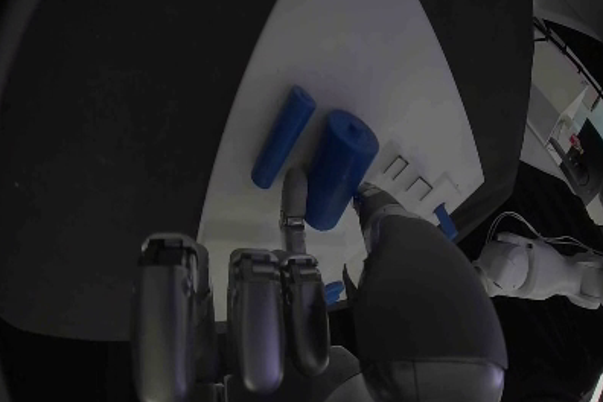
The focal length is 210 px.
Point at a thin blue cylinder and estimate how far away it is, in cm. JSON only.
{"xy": [285, 136], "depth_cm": 9.3}
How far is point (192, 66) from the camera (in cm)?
6.8
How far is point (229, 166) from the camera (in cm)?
10.9
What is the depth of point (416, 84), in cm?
11.2
